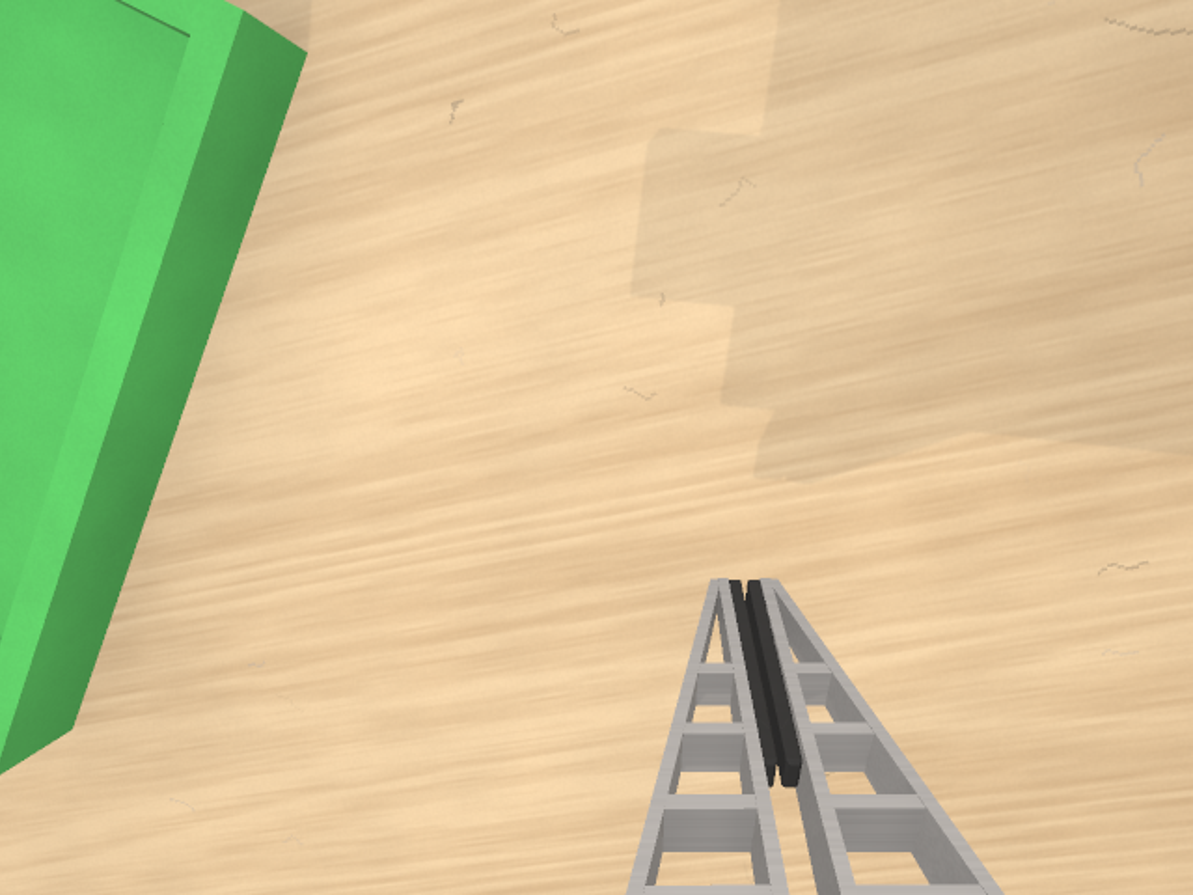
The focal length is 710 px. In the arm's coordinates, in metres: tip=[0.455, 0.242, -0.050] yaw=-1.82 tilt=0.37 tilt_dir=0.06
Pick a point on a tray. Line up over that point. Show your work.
Tray: pixel (6, 321)
Spot straight below the gripper: (738, 548)
Gap right in the picture ≈ -0.165 m
Gap up in the picture ≈ 0.048 m
Picture right, in the arm's axes = (cos(yaw), sin(yaw)) = (cos(-1.82), sin(-1.82)) = (-0.247, -0.969)
Picture up, in the arm's axes = (-sin(yaw), cos(yaw)) = (0.969, -0.247)
Move = gap right * picture right + gap up * picture up = -0.165 * (-0.247, -0.969) + 0.048 * (0.969, -0.247) = (0.087, 0.148) m
New position = tip + move = (0.455, 0.242) + (0.087, 0.148) = (0.542, 0.390) m
Distance to move = sqrt(0.087^2 + 0.148^2) = 0.172 m
Lined up already (within 0.02 m)? 0.172 >= 0.02, so no
